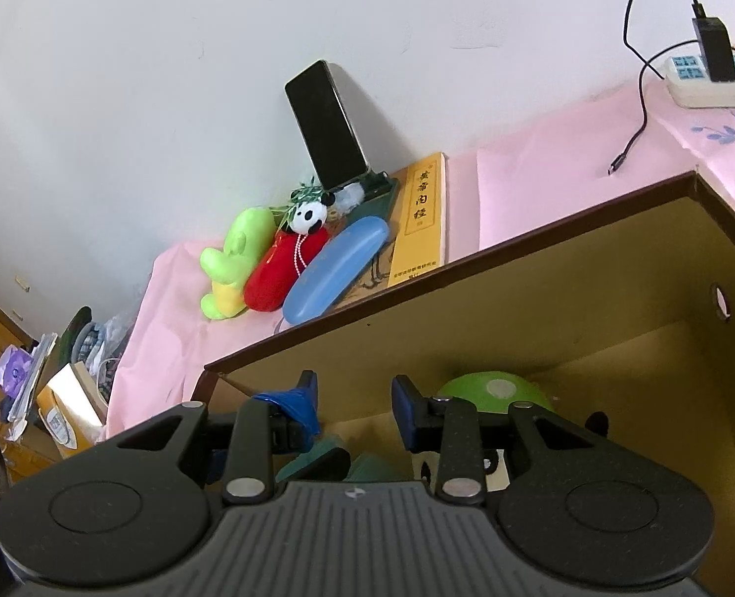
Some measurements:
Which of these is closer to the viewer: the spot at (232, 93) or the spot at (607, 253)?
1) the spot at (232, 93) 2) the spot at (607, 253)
2)

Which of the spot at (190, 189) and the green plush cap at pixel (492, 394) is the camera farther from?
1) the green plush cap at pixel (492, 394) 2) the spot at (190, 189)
2)

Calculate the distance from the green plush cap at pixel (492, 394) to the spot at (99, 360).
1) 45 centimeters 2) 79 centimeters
2)

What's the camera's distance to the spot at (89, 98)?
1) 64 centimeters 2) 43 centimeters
2)

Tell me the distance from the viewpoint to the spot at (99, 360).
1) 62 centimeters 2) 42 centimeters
1)

